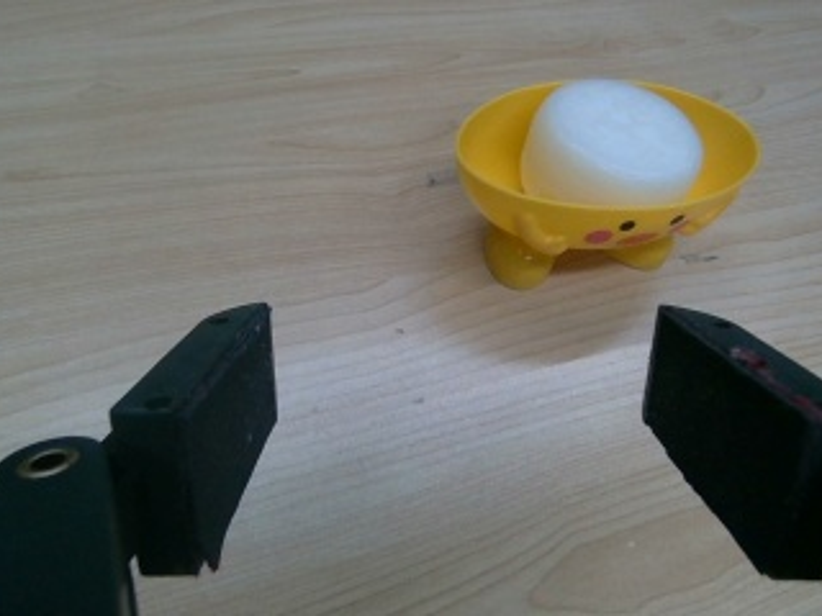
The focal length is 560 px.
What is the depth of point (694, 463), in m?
0.086
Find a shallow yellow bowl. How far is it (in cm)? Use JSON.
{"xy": [543, 227], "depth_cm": 20.2}
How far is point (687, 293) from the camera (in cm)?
24.9
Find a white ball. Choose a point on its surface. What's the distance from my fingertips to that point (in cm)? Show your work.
Where the fingertips would meet: pixel (456, 345), depth ≈ 11.4 cm
White ball: pixel (615, 147), depth ≈ 20.1 cm
Forward = object depth - fingertip depth = 20.1 - 11.4 = 8.7 cm
Right of the fingertips ≈ 6.5 cm
Down from the fingertips ≈ -6.6 cm
Straight-line distance = sqrt(forward^2 + right^2 + down^2) = sqrt(8.7^2 + 6.5^2 + (-6.6)^2) = 12.7 cm
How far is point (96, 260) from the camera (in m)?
0.226
